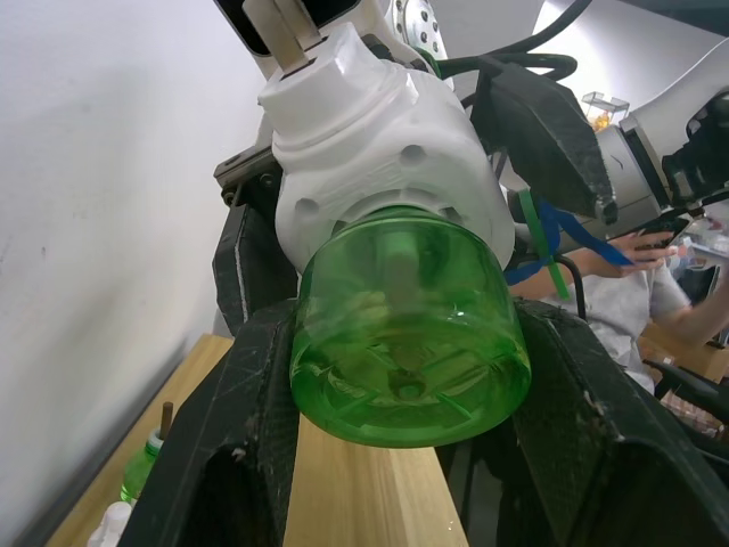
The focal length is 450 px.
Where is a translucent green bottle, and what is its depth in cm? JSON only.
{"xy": [404, 331], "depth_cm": 7.9}
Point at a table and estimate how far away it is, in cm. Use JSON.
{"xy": [370, 490], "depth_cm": 36.9}
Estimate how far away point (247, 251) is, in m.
0.116
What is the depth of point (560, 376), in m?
0.068
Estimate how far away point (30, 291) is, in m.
0.249
